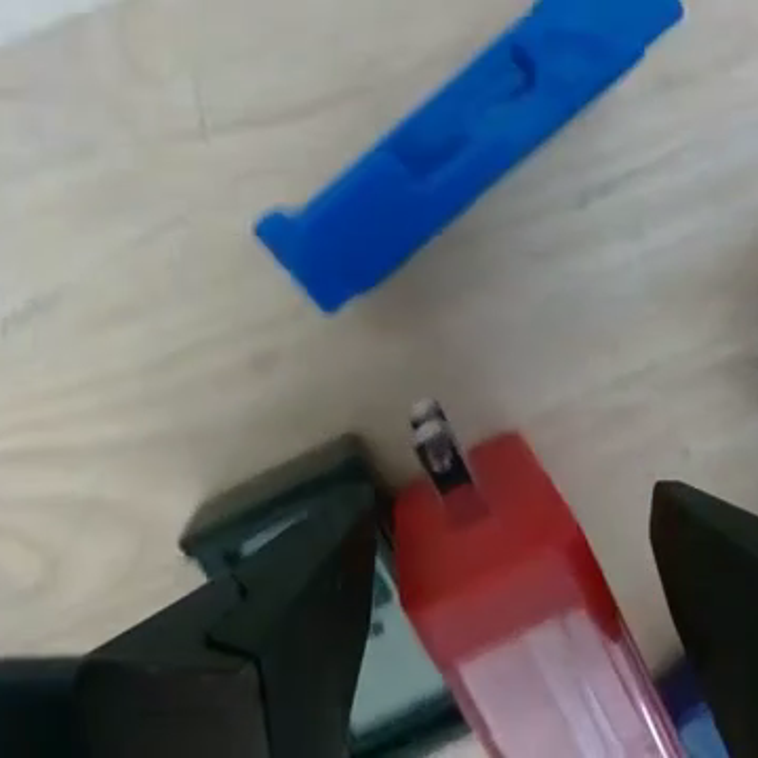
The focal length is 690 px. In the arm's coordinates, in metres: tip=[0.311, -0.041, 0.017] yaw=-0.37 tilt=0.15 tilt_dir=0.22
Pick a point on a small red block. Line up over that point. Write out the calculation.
Small red block: at (493, 580)
Going straight down, the gripper lands at: (511, 505)
Gap right in the picture: about -0.007 m
Gap up in the picture: about 0.001 m
Picture right, in the arm's axes = (cos(yaw), sin(yaw)) = (cos(-0.37), sin(-0.37)) = (0.932, -0.362)
Picture up, in the arm's axes = (-sin(yaw), cos(yaw)) = (0.362, 0.932)
Move = gap right * picture right + gap up * picture up = -0.007 * (0.932, -0.362) + 0.001 * (0.362, 0.932) = (-0.006, 0.003) m
Target = tip + move = (0.311, -0.041) + (-0.006, 0.003) = (0.305, -0.038) m
Length of the move = sqrt((-0.006)^2 + 0.003^2) = 0.007 m
Lined up to begin with (within 0.02 m)? 0.007 < 0.02, so yes
